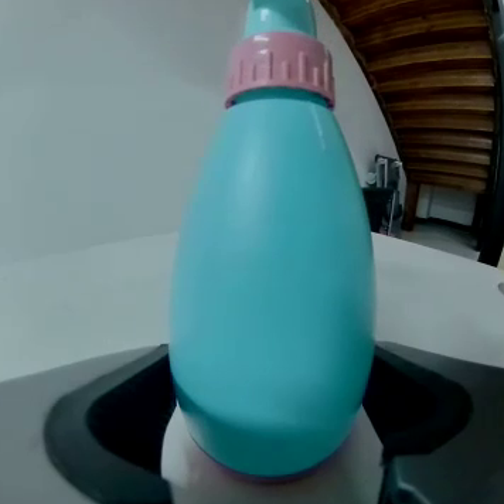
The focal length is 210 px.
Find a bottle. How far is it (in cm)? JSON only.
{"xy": [273, 286], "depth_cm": 5.7}
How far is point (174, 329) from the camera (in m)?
0.072
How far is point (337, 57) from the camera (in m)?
1.390
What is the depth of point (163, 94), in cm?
78.5
